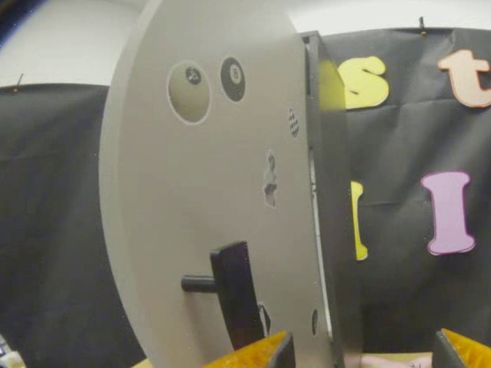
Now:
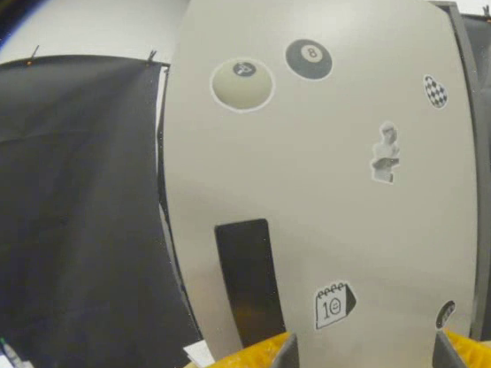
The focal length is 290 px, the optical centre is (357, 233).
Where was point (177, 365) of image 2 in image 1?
[143, 361]
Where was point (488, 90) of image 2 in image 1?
[414, 105]
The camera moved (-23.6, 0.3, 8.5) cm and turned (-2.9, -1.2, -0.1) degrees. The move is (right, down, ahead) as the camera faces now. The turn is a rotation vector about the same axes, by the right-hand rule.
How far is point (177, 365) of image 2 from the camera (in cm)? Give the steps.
Same point in image 1: (143, 361)
Lens distortion: too large to triangulate
Depth by eye ≈ 93.6 cm
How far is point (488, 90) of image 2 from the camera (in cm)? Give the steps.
Same point in image 1: (414, 105)
Lens distortion: too large to triangulate
Depth by eye ≈ 83.4 cm
